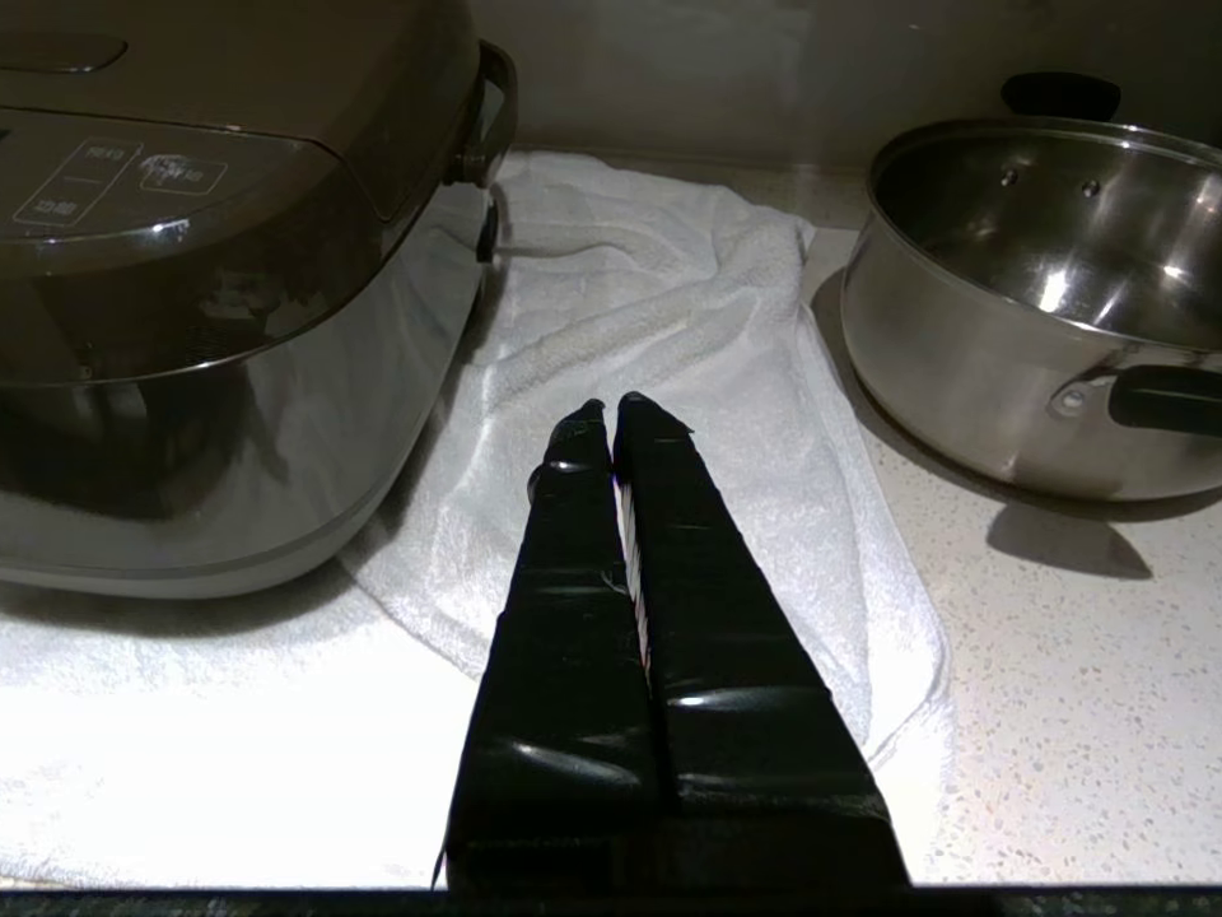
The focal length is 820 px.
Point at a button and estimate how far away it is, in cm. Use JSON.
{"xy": [176, 173], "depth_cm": 24.5}
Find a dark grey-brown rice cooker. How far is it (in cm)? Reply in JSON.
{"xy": [120, 214], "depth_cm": 23.2}
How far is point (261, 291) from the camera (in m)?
0.246
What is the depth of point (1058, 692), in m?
0.349
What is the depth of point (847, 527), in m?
0.400
